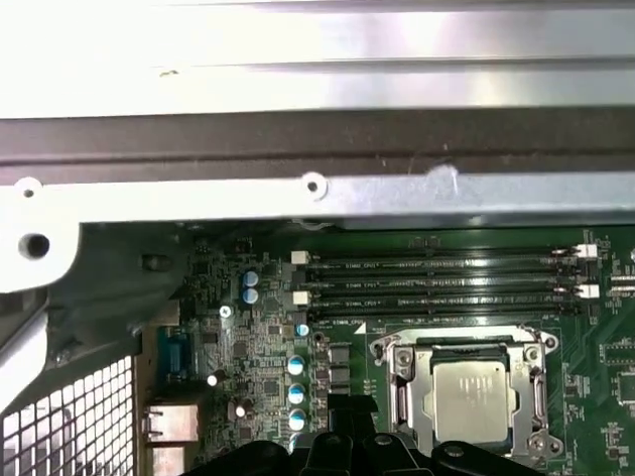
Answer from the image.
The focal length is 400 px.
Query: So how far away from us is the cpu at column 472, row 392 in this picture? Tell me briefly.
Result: The camera is separated from the cpu at column 472, row 392 by 206 millimeters.
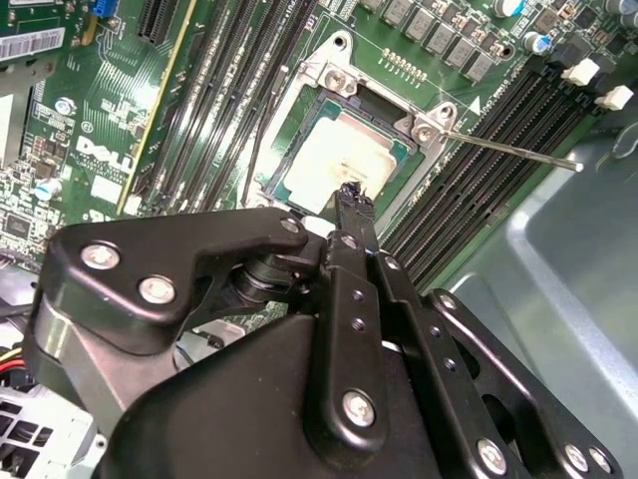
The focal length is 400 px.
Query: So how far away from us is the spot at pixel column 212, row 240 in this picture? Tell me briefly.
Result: The camera is separated from the spot at pixel column 212, row 240 by 90 millimeters.
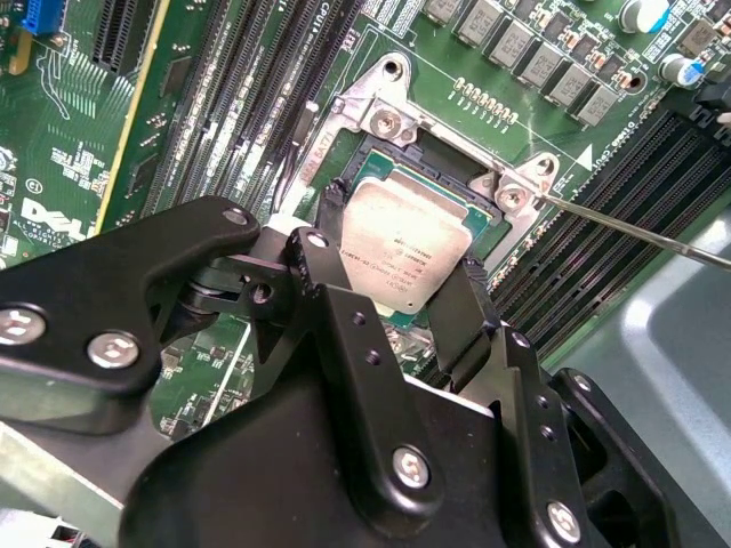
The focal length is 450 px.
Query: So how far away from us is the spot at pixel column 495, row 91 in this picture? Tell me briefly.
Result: The camera is separated from the spot at pixel column 495, row 91 by 129 millimeters.
